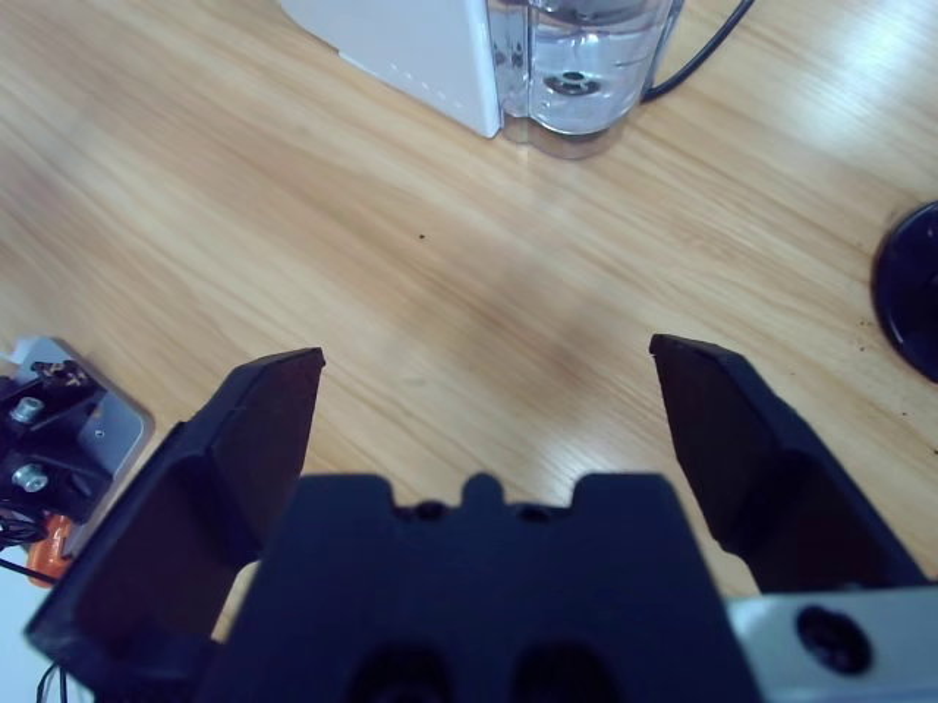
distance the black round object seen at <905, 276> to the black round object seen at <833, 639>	282 mm
